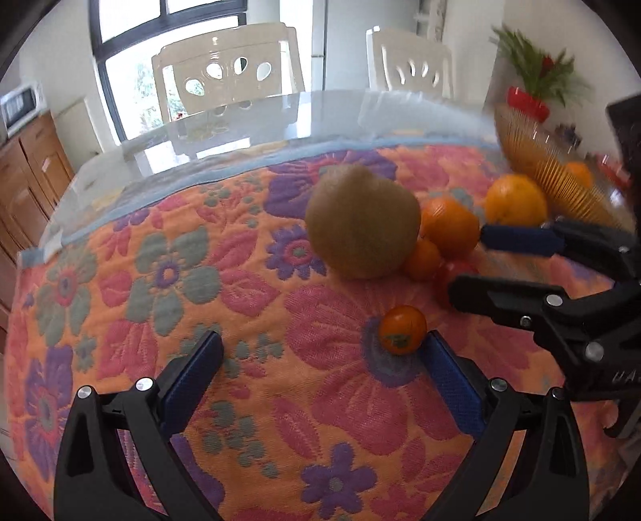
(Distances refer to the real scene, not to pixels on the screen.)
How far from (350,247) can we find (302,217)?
0.205ft

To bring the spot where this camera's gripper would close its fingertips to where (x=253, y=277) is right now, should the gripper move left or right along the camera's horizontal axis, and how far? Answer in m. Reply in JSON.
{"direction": "left", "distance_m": 0.038}

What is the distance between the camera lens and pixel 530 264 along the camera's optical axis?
0.148m

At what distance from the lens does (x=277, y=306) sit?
12.6 cm

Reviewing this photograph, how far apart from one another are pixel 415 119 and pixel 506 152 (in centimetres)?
18.4

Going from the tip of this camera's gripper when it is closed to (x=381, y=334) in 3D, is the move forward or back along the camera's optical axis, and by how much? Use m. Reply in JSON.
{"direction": "back", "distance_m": 0.025}

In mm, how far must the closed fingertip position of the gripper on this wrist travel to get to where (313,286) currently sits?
23

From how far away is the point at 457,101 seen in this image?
0.482m

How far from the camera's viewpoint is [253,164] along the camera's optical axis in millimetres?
206

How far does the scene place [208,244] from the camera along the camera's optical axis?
0.484 feet

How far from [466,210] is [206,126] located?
35.8 centimetres

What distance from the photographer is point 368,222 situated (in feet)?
0.359

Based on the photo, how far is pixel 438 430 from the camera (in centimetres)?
8.8

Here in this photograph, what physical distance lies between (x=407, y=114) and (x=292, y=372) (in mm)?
411

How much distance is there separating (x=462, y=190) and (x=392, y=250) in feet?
0.449

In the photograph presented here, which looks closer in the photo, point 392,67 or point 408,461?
point 408,461

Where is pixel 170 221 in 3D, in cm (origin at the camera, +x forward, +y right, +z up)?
(15.7, -11.1, 3.2)

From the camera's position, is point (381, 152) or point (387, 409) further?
point (381, 152)

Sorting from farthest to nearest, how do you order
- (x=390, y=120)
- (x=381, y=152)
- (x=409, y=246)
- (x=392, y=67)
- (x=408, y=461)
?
(x=392, y=67)
(x=390, y=120)
(x=381, y=152)
(x=409, y=246)
(x=408, y=461)

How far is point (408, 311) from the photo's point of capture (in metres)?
0.104

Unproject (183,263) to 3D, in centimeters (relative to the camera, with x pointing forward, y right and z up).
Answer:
(13.8, -8.6, 0.1)

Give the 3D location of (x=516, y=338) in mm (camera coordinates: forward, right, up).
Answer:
(113, 120, -45)

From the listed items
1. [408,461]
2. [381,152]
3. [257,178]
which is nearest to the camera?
[408,461]

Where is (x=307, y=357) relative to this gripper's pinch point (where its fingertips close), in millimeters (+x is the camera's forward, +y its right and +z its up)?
(-20, -6, -9)

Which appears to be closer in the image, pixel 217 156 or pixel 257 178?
pixel 257 178

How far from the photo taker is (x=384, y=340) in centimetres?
10.5

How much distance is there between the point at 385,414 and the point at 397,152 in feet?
0.726
